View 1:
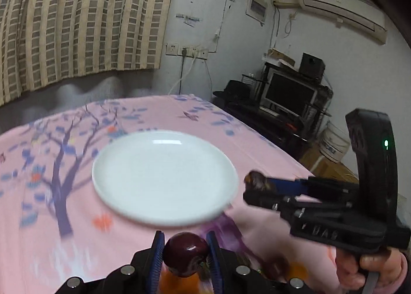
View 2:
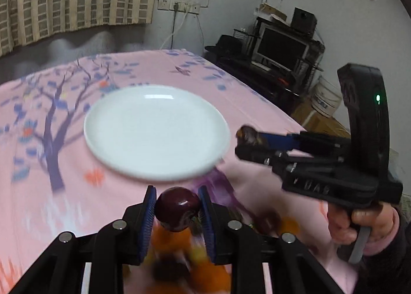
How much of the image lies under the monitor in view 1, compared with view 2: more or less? less
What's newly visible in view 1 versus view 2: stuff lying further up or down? up
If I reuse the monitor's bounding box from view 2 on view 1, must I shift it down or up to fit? down
